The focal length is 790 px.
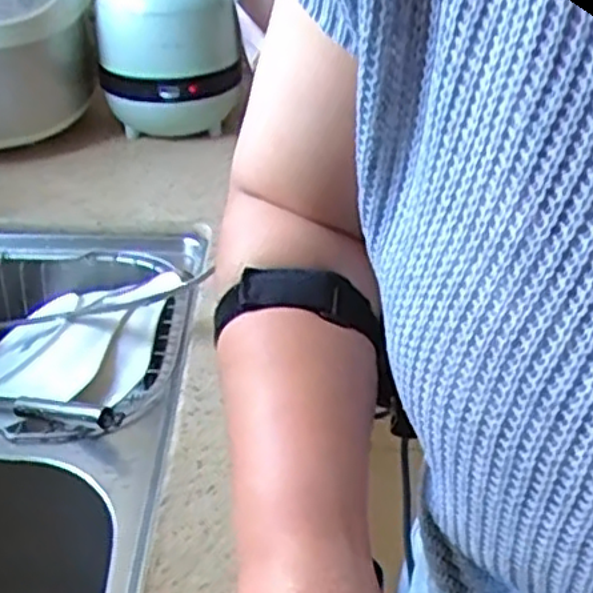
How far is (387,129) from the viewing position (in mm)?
274

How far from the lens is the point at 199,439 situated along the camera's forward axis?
1.880 ft

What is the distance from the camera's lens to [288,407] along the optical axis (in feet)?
1.054

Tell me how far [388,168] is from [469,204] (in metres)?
0.047

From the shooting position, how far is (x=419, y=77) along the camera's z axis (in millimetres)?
264

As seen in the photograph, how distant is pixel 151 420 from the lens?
634mm

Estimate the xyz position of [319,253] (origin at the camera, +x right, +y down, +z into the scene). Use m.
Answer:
(0.011, -0.020, 0.379)

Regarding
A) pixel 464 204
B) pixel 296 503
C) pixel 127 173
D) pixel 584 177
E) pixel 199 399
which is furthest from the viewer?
pixel 127 173

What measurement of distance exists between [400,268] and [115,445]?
1.302 feet

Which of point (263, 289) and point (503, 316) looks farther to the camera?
point (263, 289)

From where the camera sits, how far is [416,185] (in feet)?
0.878

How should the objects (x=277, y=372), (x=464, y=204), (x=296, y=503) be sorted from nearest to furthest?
(x=464, y=204) → (x=296, y=503) → (x=277, y=372)

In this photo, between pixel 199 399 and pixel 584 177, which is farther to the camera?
pixel 199 399

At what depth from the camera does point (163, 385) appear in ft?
2.183

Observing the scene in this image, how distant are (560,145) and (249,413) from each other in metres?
0.171

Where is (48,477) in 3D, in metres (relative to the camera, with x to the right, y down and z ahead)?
(-0.190, 0.139, 0.601)

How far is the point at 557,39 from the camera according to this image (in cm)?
21.9

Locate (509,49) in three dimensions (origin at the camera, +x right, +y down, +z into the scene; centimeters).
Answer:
(6.1, -7.0, 22.9)

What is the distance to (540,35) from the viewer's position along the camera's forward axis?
0.221 meters

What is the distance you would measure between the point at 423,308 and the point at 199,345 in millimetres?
422

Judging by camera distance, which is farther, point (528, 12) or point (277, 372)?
point (277, 372)

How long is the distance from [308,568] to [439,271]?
111mm

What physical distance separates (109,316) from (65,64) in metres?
0.429
